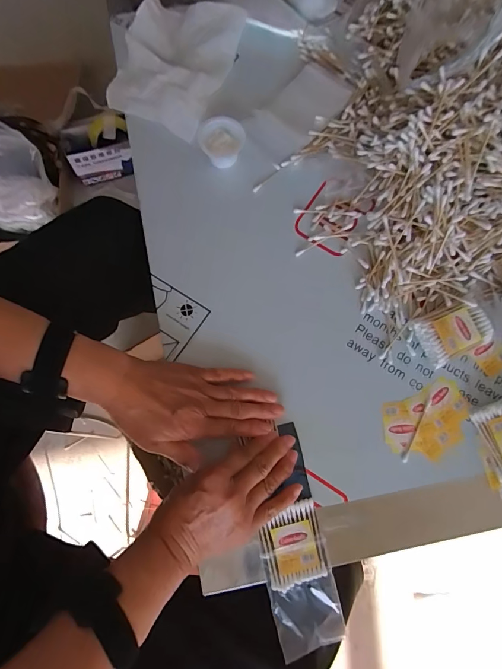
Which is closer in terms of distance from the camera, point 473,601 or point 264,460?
point 264,460

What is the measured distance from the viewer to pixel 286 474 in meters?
0.343

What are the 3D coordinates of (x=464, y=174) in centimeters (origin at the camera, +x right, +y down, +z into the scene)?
(22.3, -16.2, 40.6)

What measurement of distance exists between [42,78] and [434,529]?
5.185 ft

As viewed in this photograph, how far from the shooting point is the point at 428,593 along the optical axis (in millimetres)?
711

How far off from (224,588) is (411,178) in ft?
1.514

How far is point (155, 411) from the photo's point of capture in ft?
1.094

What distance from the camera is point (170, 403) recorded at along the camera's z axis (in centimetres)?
34.2

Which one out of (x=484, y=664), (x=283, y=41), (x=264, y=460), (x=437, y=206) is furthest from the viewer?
(x=484, y=664)

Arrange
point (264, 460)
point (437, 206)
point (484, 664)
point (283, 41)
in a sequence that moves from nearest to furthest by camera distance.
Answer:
1. point (264, 460)
2. point (437, 206)
3. point (283, 41)
4. point (484, 664)

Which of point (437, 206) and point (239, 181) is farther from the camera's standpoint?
point (239, 181)

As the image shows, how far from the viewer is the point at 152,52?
502 mm

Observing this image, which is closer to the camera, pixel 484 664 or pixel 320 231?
pixel 320 231

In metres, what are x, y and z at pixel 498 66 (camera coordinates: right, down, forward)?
(0.266, -0.282, 0.435)

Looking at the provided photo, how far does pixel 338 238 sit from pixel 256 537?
33.9 cm

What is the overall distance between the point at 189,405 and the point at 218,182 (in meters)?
0.282

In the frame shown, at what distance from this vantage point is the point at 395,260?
0.420m

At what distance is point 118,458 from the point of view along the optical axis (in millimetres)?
782

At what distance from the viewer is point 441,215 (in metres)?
0.396

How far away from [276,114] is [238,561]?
20.49 inches

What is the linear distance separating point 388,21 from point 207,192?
0.994ft

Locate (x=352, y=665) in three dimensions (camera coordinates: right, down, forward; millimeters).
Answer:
(210, 685, 665)

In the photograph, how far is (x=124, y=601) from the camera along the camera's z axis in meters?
0.252
